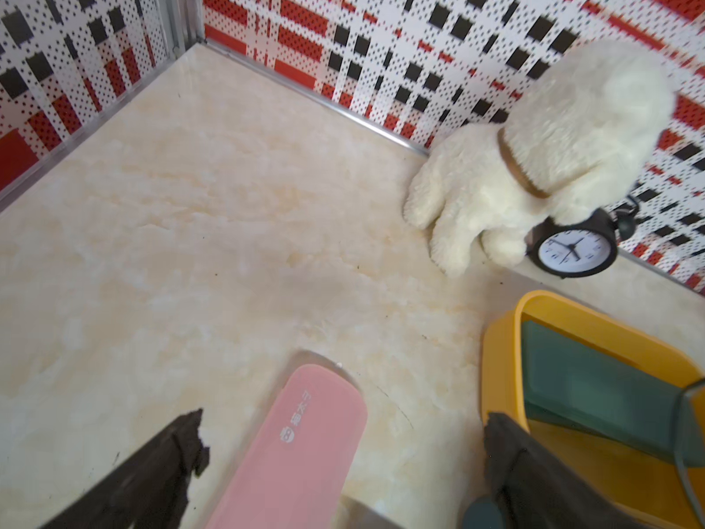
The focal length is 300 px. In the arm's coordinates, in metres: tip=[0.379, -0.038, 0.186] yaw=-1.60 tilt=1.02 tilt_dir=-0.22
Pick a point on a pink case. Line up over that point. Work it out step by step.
Pink case: pixel (283, 491)
Spot straight below the gripper: (277, 438)
Offset right in the picture ~ 0.009 m
Offset up in the picture ~ -0.032 m
Picture right, in the arm's axes = (cos(yaw), sin(yaw)) = (cos(-1.60), sin(-1.60)) = (-0.029, -1.000)
Picture up, in the arm's axes = (-sin(yaw), cos(yaw)) = (1.000, -0.029)
Move = offset right * picture right + offset up * picture up = 0.009 * (-0.029, -1.000) + (-0.032) * (1.000, -0.029) = (-0.032, -0.008) m
Target = tip + move = (0.379, -0.038) + (-0.032, -0.008) = (0.347, -0.046) m
Length of the move = sqrt((-0.032)**2 + (-0.008)**2) = 0.033 m
Lined up before the move (within 0.02 m)? 0.033 >= 0.02, so no
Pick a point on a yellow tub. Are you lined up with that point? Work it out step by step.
Yellow tub: pixel (633, 478)
Spot straight below the gripper: (277, 438)
Offset right in the picture ~ 0.365 m
Offset up in the picture ~ -0.033 m
Picture right, in the arm's axes = (cos(yaw), sin(yaw)) = (cos(-1.60), sin(-1.60)) = (-0.029, -1.000)
Picture up, in the arm's axes = (-sin(yaw), cos(yaw)) = (1.000, -0.029)
Move = offset right * picture right + offset up * picture up = 0.365 * (-0.029, -1.000) + (-0.033) * (1.000, -0.029) = (-0.044, -0.364) m
Target = tip + move = (0.379, -0.038) + (-0.044, -0.364) = (0.335, -0.402) m
Length of the move = sqrt((-0.044)**2 + (-0.364)**2) = 0.367 m
Lined up (within 0.02 m)? 0.367 >= 0.02, so no
